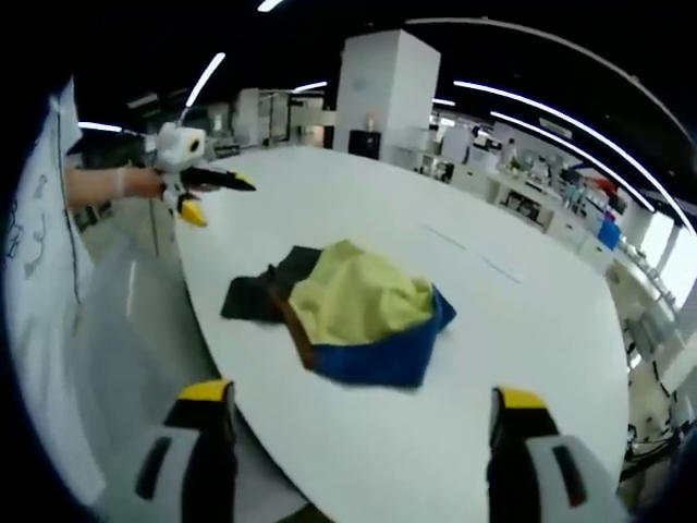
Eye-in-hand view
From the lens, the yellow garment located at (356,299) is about 29.8 centimetres away.
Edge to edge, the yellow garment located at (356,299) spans 16.1 centimetres.
